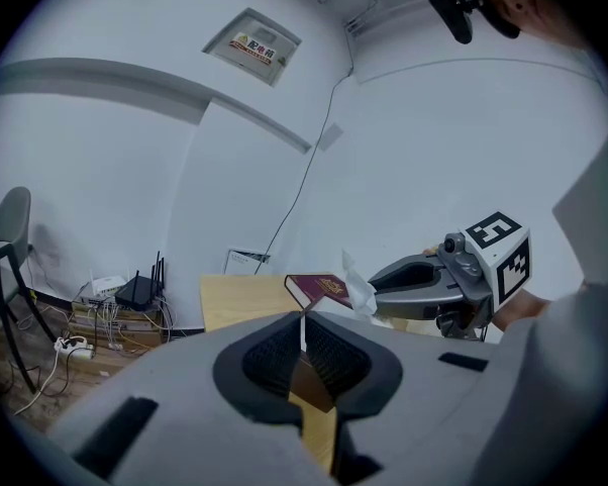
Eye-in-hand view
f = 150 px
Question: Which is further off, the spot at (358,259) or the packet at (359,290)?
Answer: The spot at (358,259)

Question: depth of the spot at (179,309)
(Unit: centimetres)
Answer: 77.2 cm

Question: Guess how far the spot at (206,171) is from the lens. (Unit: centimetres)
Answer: 65.5 cm

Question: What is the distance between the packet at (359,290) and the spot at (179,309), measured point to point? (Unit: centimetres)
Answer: 112.5 cm

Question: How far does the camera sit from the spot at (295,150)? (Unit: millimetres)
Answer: 899 mm

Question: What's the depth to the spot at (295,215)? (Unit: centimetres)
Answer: 104.3 cm

